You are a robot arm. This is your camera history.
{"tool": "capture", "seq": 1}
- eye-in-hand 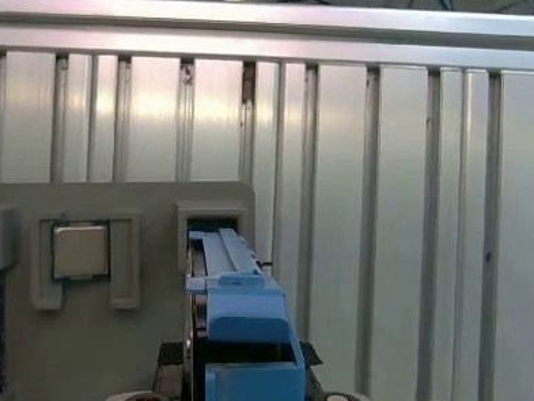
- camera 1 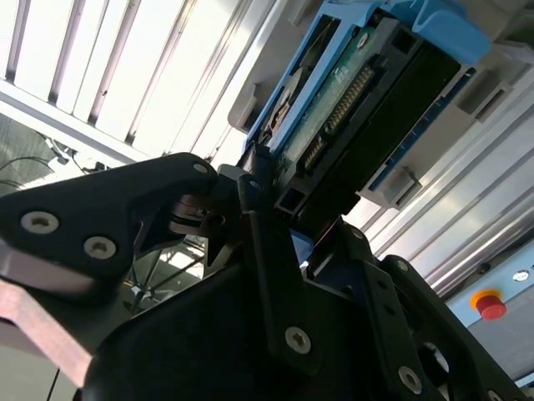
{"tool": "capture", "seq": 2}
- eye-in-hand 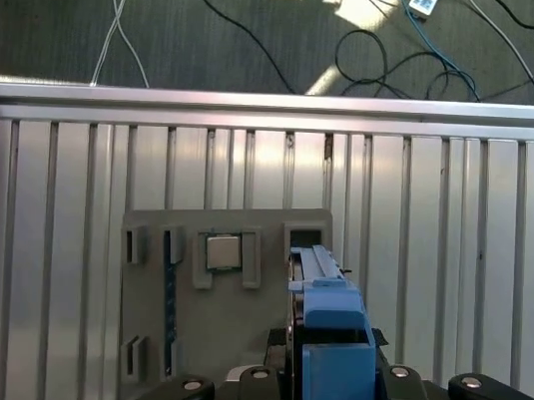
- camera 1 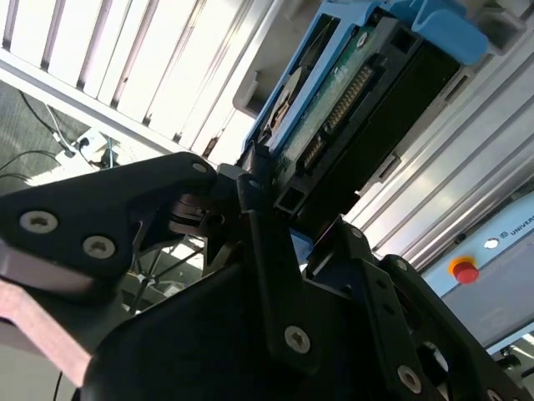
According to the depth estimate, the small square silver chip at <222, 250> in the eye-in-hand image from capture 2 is 15.0 in from the camera.
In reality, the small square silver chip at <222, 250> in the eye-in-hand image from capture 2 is 1.2 in wide.
